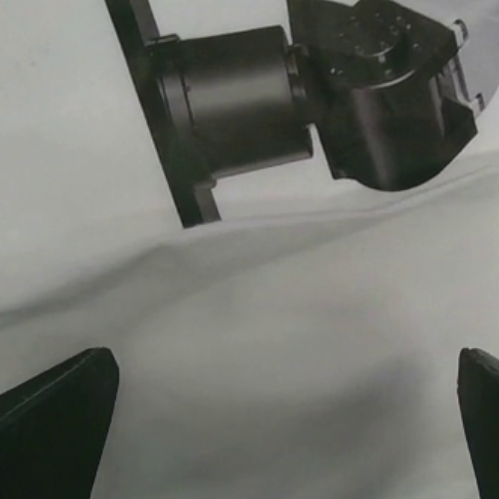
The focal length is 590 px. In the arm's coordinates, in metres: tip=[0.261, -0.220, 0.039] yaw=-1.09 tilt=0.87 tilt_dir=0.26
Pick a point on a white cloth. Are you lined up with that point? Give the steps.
White cloth: pixel (285, 437)
Going straight down, the gripper lands at: (267, 349)
Offset right in the image ≈ 0.005 m
Offset up in the image ≈ -0.026 m
Image right, in the arm's axes = (cos(yaw), sin(yaw)) = (cos(-1.09), sin(-1.09)) = (0.462, -0.887)
Image up, in the arm's axes = (-sin(yaw), cos(yaw)) = (0.887, 0.462)
Move = offset right × image right + offset up × image up = 0.005 × (0.462, -0.887) + (-0.026) × (0.887, 0.462) = (-0.021, -0.016) m
Goal = tip + move = (0.261, -0.220) + (-0.021, -0.016) = (0.240, -0.236) m
Length of the move = √((-0.021)² + (-0.016)²) = 0.026 m
Lined up (within 0.02 m)? 0.026 ≥ 0.02, so no
